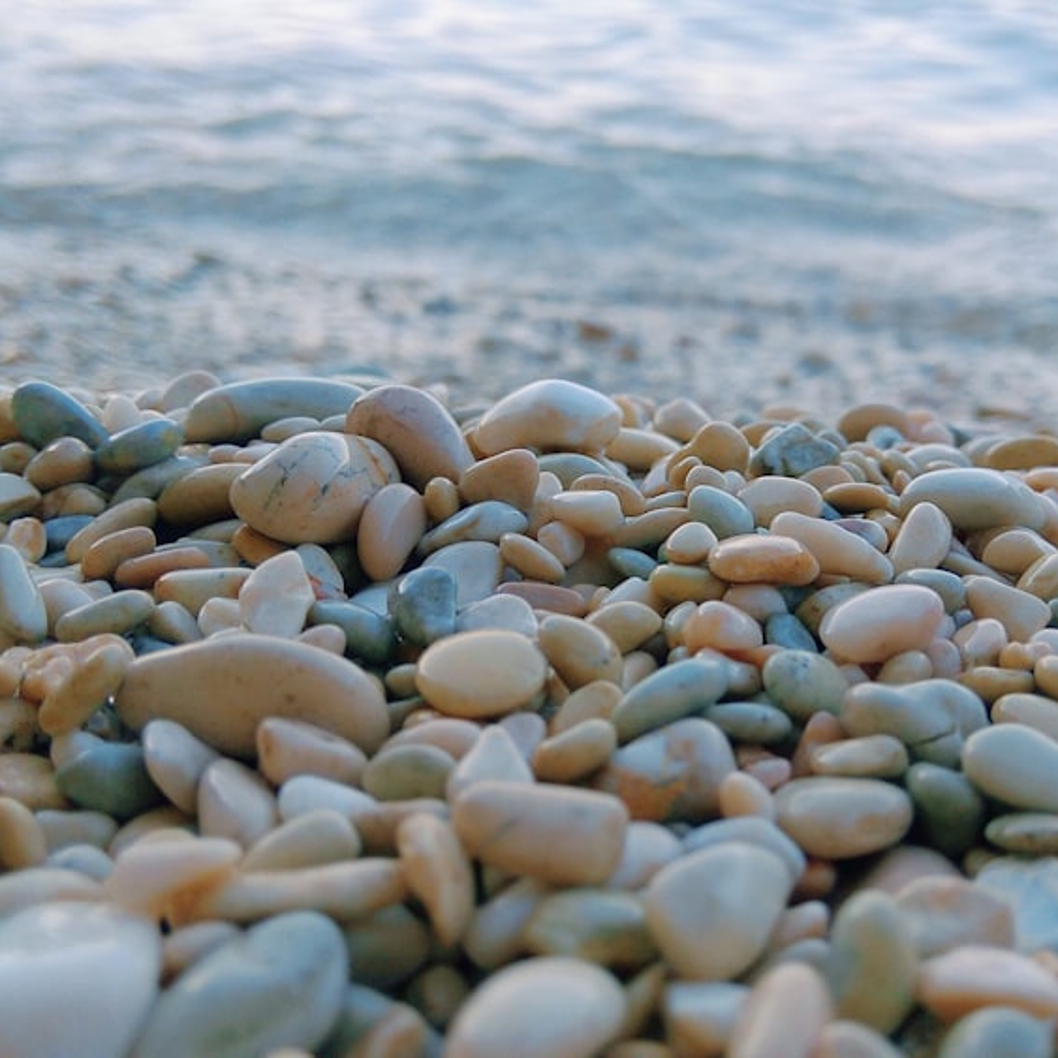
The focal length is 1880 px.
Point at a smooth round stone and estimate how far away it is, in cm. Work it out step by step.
Location: (252, 692)
Opposite edges: (123, 684), (384, 700)
Apparent size = sqrt((384 - 123)**2 + (700 - 684)**2) = 261 px
Physical size ~ 2.6 cm
Depth = focal length * physical size / apparent size = 1880 * 2.6 / 261 = 18.7 cm
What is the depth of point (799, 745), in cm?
18.9
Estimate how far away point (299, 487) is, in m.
0.23
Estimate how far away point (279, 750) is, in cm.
17.9
